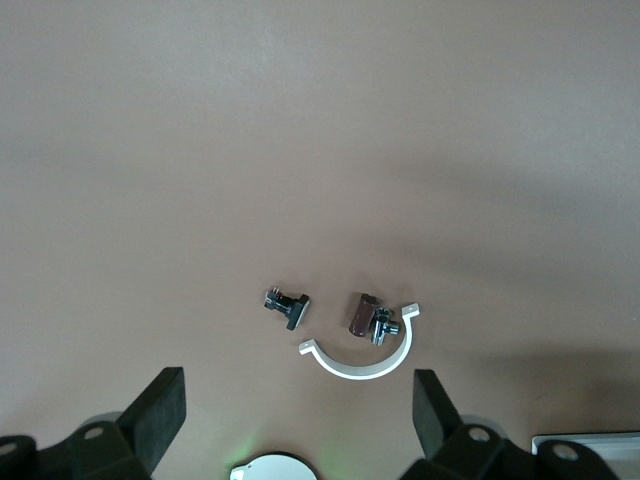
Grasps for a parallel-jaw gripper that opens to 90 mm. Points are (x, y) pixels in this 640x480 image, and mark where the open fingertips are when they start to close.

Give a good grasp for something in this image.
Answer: [[279, 314], [292, 290]]

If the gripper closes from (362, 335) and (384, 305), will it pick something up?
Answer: Yes

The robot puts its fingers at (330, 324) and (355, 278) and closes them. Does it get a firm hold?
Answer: No

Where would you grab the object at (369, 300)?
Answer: [[359, 338], [386, 301]]

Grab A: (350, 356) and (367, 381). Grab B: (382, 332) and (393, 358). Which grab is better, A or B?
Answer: A

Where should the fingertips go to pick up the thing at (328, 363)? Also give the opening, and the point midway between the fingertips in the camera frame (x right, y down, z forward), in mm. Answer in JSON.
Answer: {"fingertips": [[371, 354], [383, 378]], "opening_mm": 51, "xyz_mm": [88, 199, 630]}

